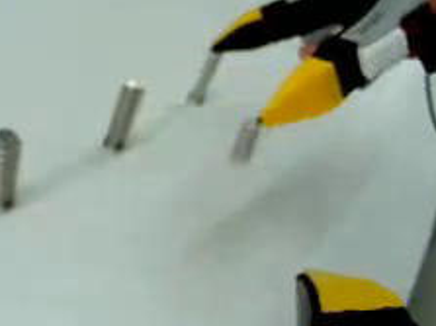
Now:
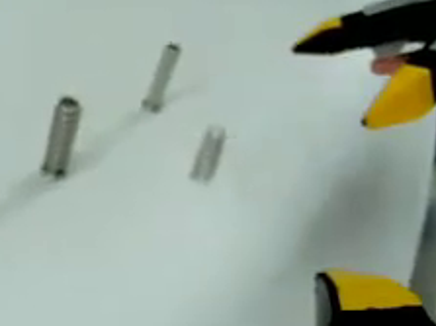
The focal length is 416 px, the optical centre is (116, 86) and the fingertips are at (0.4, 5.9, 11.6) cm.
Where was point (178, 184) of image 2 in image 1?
[221, 166]
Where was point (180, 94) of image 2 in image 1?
[221, 90]
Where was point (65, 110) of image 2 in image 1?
[129, 90]
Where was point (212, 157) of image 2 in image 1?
[248, 142]
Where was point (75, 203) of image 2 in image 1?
[131, 177]
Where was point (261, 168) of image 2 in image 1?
[291, 157]
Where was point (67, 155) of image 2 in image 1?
[127, 131]
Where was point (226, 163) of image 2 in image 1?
[262, 148]
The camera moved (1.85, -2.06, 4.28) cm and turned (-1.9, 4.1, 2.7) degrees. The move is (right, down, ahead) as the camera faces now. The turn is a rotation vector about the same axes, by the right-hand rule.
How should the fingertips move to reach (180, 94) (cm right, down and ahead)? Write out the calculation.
In image 1: (221, 90)
Lens distortion: small
Without the rotation = (221, 90) rotated by (1.9, -4.1, -2.7) degrees = (190, 72)
Disparity in y = 72 - 94 = -22 px
Pixels from centre = 72 - 86 = -14 px
Depth = (focal length × move down - pixels from centre × move ahead) / disparity = (416 × (-2.06) - (-14) × 4.28) / (-22) = (-856.96 - (-59.92)) / (-22) = -797.04 / (-22) = 36.2 cm
Right of the camera ≈ 5.7 cm
Down from the camera ≈ 0.8 cm
Offset = (right, down, depth) - fingertips = (5.7, 0.8, 36.2) - (0.4, 5.9, 11.6) = (5.3, -5.1, 24.6) cm
Would the fingertips close on that exact spot? no
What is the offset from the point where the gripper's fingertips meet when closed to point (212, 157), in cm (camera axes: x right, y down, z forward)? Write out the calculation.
In image 1: (248, 142)
Lens distortion: small
Without the rotation = (248, 142) rotated by (1.9, -4.1, -2.7) degrees = (218, 122)
Disparity in y = 122 - 157 = -35 px
Pixels from centre = 122 - 86 = 36 px
Depth = (focal length × move down - pixels from centre × move ahead) / disparity = (416 × (-2.06) - 36 × 4.28) / (-35) = (-856.96 - 154.08) / (-35) = -1011.04 / (-35) = 28.9 cm
Right of the camera ≈ 6.8 cm
Down from the camera ≈ 5.1 cm
Offset = (right, down, depth) - fingertips = (6.8, 5.1, 28.9) - (0.4, 5.9, 11.6) = (6.4, -0.8, 17.3) cm
Would the fingertips close on that exact spot? no
